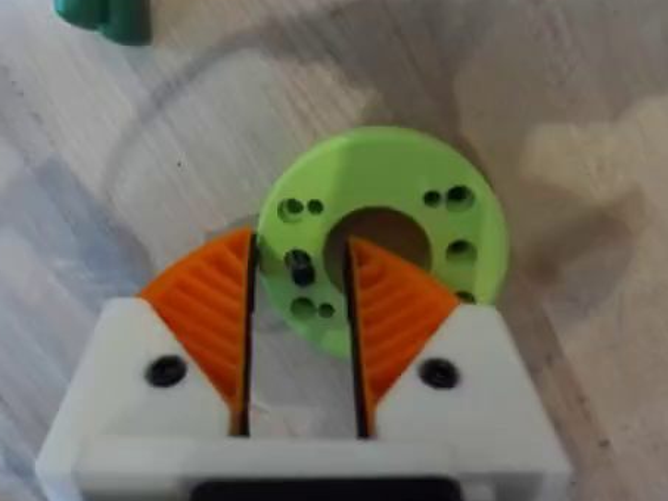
For pixel column 162, row 89 versus pixel column 391, row 330, closer to the camera is pixel column 391, row 330.
In camera coordinates, pixel column 611, row 11 has a depth of 177 mm.
The estimated distance from pixel column 611, row 11 to pixel column 391, row 330 is 126 mm.
The 3D distance between pixel column 162, row 89 and pixel column 258, row 72 comes to 37 mm.
